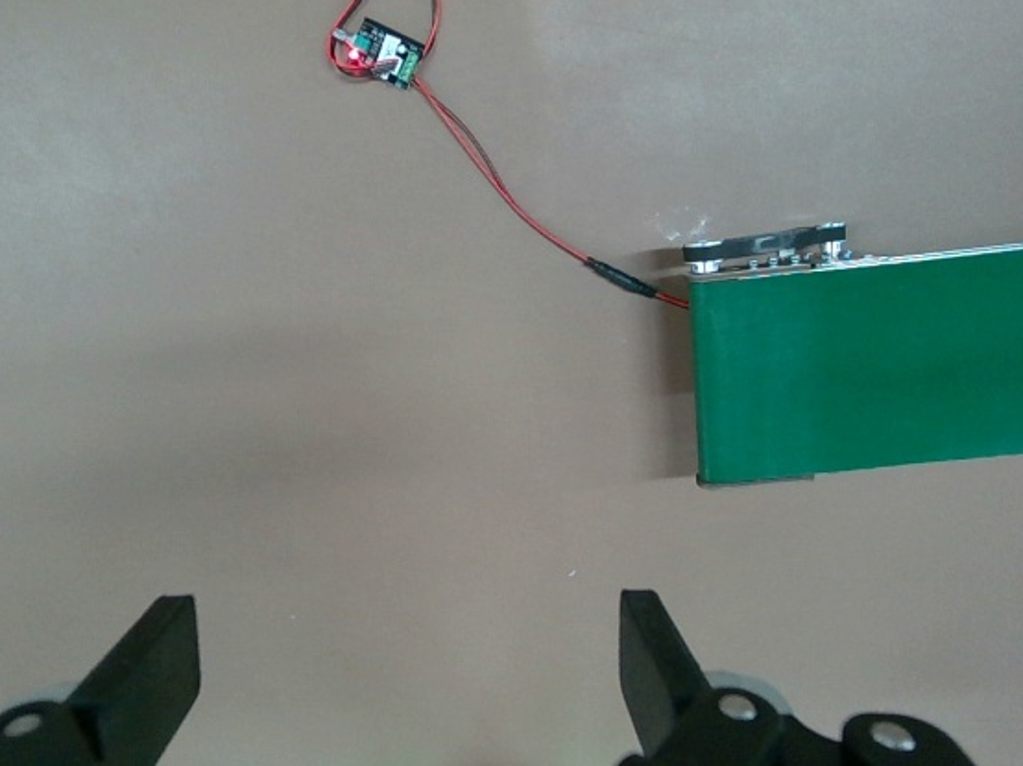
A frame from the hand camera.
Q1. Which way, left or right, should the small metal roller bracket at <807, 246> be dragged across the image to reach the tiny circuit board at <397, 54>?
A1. left

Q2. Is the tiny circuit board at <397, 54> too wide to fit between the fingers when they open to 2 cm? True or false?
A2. True

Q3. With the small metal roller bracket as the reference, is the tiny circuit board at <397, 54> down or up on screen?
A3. up

